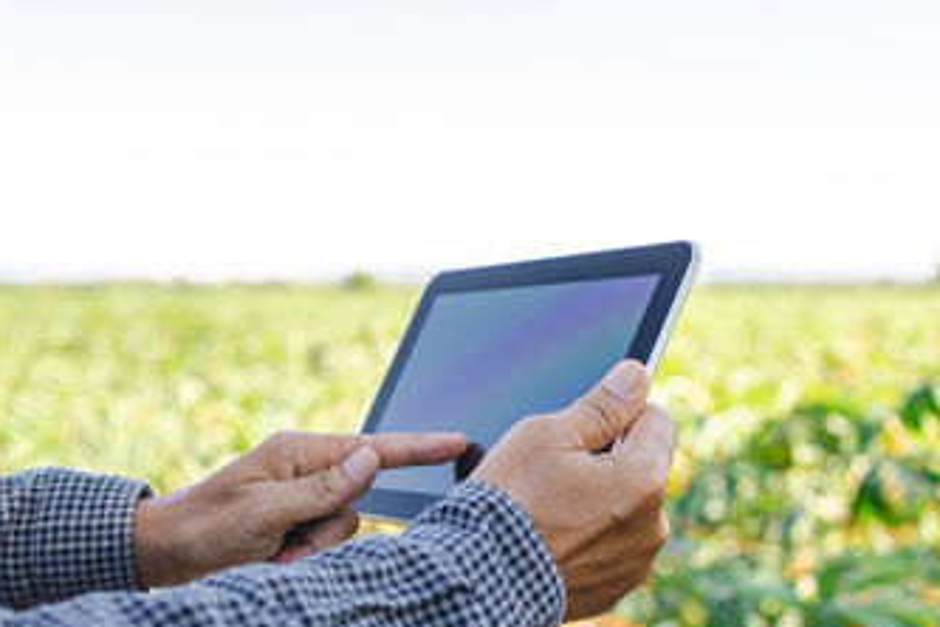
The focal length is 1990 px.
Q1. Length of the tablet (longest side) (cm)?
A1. 23.5

